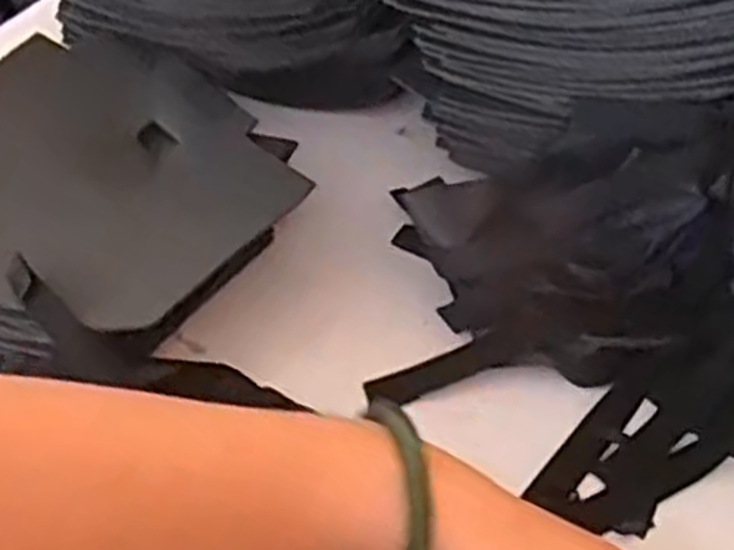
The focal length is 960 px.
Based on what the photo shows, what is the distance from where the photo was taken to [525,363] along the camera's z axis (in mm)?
555

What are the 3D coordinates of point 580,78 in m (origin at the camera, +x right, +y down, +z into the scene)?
(0.123, -0.113, 0.556)

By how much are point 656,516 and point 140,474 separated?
0.328 metres

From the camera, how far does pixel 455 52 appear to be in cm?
56.9

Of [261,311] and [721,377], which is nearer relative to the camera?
[721,377]

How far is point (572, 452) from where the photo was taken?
0.528 meters

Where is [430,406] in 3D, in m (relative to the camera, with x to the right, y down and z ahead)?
(0.035, 0.074, 0.541)

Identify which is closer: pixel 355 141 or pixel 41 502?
pixel 41 502

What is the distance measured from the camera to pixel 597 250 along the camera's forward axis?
1.906ft

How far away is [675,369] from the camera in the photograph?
542mm

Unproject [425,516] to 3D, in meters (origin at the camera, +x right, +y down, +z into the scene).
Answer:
(0.018, 0.074, 0.296)

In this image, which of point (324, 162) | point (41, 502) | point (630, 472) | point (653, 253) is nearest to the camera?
point (41, 502)

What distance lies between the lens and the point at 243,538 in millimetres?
293

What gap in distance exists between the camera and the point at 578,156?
22.28 inches

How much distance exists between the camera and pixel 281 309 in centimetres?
59.5

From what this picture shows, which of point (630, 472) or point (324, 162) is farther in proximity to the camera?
point (324, 162)

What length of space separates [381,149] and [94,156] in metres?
0.195

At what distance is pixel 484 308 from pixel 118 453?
0.332m

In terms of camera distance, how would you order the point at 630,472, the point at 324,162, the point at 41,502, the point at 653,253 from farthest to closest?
the point at 324,162
the point at 653,253
the point at 630,472
the point at 41,502

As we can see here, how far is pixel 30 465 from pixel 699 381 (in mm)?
386

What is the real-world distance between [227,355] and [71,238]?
11.9 cm

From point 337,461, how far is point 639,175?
0.344m

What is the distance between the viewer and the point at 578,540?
0.313 metres
